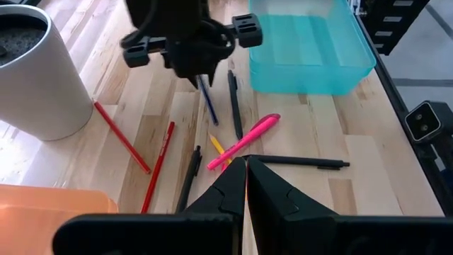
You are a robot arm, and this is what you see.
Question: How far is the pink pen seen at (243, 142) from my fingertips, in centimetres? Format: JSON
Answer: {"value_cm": 21.3}

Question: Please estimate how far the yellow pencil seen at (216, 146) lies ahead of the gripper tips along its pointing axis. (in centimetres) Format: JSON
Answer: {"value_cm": 20.1}

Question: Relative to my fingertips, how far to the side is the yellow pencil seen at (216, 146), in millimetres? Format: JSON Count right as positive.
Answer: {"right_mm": -27}

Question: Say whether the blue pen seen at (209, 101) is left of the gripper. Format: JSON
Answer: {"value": true}

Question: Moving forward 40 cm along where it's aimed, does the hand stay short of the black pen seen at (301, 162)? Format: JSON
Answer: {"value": false}

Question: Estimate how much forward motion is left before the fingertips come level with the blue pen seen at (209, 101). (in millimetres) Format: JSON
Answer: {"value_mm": 267}

